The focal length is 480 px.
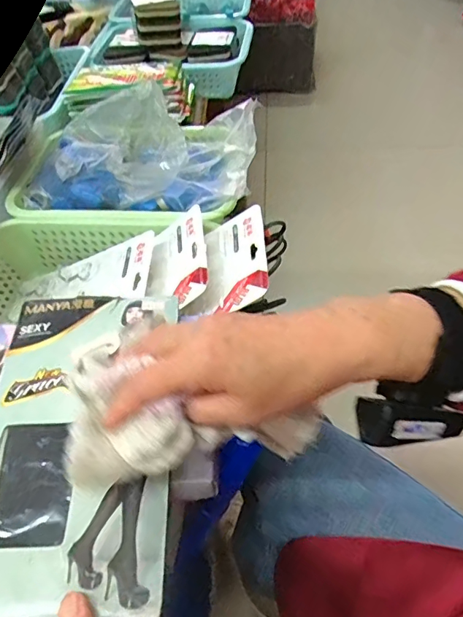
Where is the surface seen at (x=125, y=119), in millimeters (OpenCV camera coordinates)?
(-155, -278, 706)

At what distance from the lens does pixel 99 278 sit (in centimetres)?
55.2

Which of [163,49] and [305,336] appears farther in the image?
[163,49]

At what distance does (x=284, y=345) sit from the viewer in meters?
0.274

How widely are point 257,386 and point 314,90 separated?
222.2 centimetres

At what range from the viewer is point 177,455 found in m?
0.282

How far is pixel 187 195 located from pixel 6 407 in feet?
1.143

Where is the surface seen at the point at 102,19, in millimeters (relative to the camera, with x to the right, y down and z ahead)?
(-303, -681, 1130)

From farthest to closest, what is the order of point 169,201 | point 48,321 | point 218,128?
point 218,128 → point 169,201 → point 48,321

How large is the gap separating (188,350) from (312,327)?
0.074 m

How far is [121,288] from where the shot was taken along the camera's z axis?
0.522m

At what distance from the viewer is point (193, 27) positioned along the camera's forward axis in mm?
1078

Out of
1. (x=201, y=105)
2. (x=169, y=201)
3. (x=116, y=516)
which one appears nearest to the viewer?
(x=116, y=516)

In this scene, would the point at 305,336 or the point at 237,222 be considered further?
the point at 237,222

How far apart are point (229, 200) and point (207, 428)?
0.357 meters

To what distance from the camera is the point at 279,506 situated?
0.479 metres

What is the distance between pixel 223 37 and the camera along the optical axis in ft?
3.323

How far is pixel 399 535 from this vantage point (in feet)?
1.392

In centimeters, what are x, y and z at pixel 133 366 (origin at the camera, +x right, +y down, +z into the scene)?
(-6.1, 3.6, 30.0)

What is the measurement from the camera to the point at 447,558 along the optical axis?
1.340 feet

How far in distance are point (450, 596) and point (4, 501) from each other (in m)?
0.364

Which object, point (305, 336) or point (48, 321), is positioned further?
point (48, 321)

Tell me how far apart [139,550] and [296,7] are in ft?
7.411
